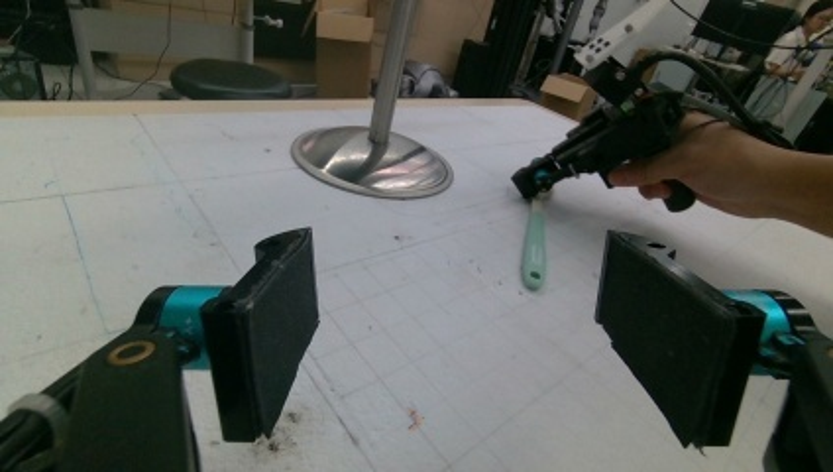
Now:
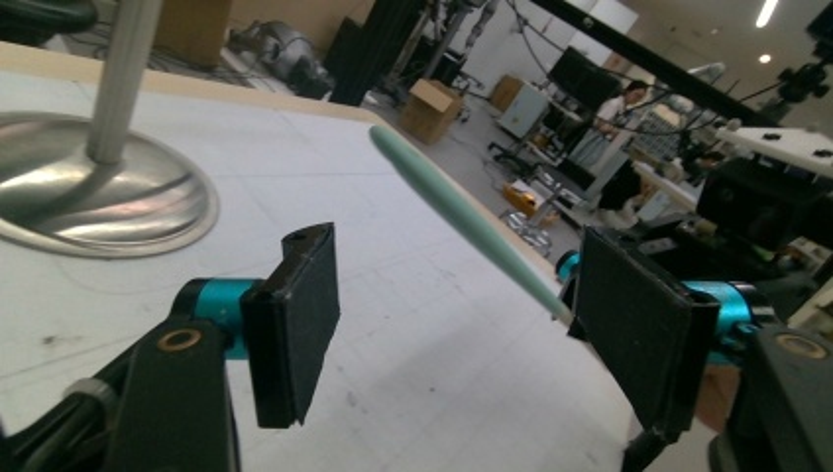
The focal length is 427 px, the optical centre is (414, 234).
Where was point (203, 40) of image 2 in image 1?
[353, 93]
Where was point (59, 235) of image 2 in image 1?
[372, 186]
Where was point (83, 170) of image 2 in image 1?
[367, 149]
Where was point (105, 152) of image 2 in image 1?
[381, 136]
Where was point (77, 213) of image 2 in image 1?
[374, 174]
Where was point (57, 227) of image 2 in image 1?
[369, 182]
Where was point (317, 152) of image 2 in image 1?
[499, 129]
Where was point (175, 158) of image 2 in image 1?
[412, 140]
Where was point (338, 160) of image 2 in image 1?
[517, 133]
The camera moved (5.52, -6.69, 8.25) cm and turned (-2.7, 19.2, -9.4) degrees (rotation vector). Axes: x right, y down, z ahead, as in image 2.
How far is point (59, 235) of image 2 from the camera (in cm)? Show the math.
In image 1: (372, 186)
Lens distortion: small
Without the rotation = (372, 186) rotated by (2.7, -19.2, 9.4) degrees = (228, 141)
Disparity in x = 228 - 59 = 169 px
Pixels from centre = 228 - 414 = -186 px
Depth = (focal length × move right - pixels from centre × move ahead) / disparity = (427 × 5.52 - (-186) × 8.25) / 169 = (2357.04 - (-1534.5)) / 169 = 3891.54 / 169 = 23.0 cm
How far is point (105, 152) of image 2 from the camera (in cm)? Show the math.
In image 1: (381, 136)
Lens distortion: small
Without the rotation = (381, 136) rotated by (2.7, -19.2, 9.4) degrees = (247, 89)
Disparity in x = 247 - 105 = 142 px
Pixels from centre = 247 - 414 = -167 px
Depth = (focal length × move right - pixels from centre × move ahead) / disparity = (427 × 5.52 - (-167) × 8.25) / 142 = (2357.04 - (-1377.75)) / 142 = 3734.79 / 142 = 26.3 cm
